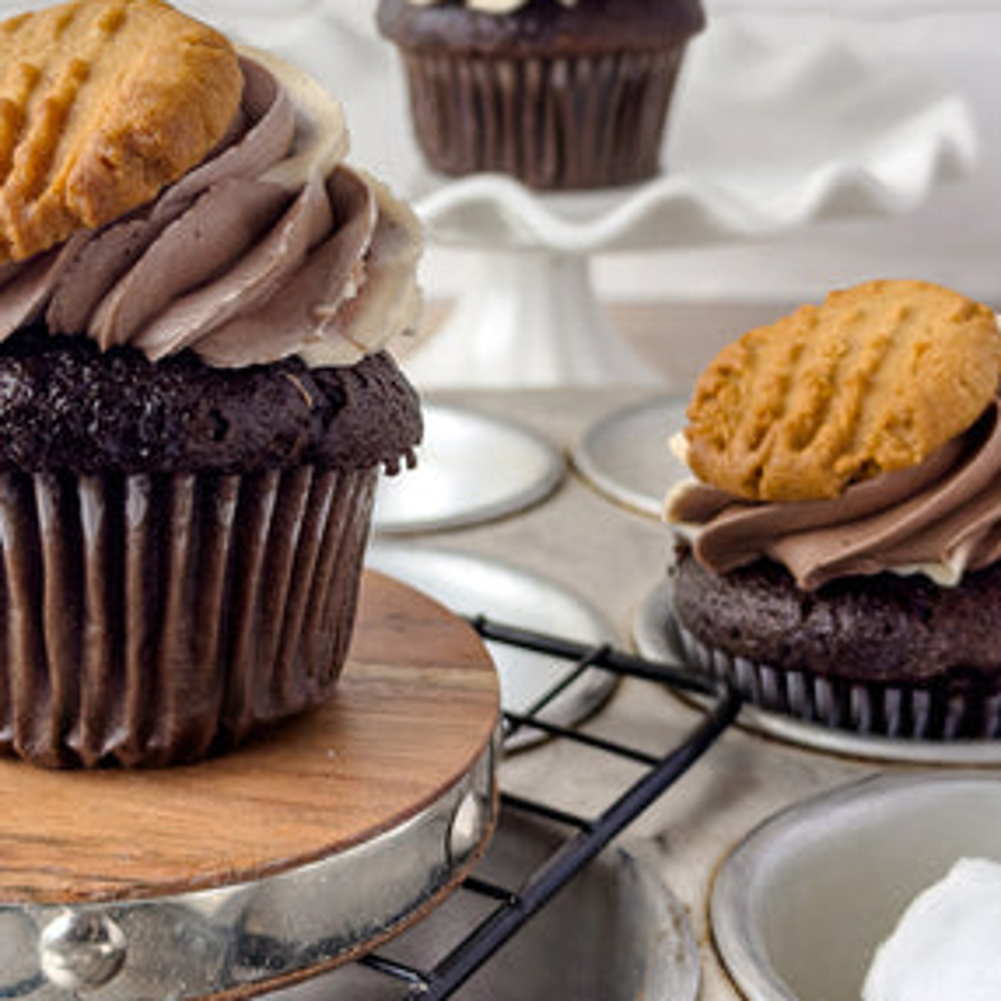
In this picture, how far from the camera is the chocolate cupcake at x=113, y=379?
1: 176 mm 2: 386 mm 3: 845 mm
Answer: 2
From this vantage point, how far off is the chocolate frosting swirl at x=197, y=253?
1: 178 mm 2: 387 mm
Answer: 2
How far does the dark brown cupcake liner at x=120, y=603 lie from the point of view of this shot?
1: 402 mm 2: 852 mm
Answer: 1
